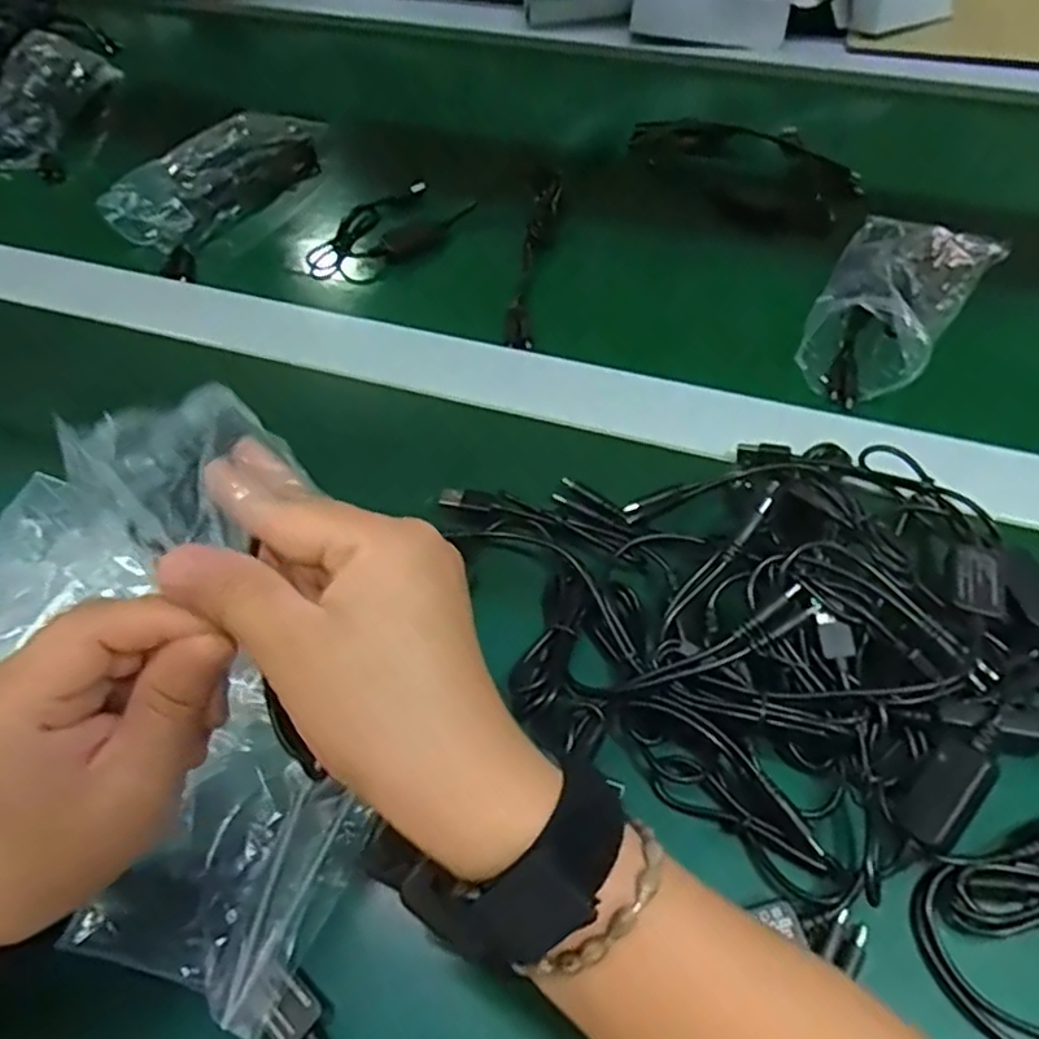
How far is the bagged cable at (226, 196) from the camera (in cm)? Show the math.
Edges: (132, 244), (323, 123)
Physical size ~ 17.5 cm
Size in pixels = sqrt((323 - 132)**2 + (244 - 123)**2) = 226 px
Focal length ~ 790 px
Depth = focal length * physical size / size in pixels = 790 * 17.5 / 226 = 61.2 cm
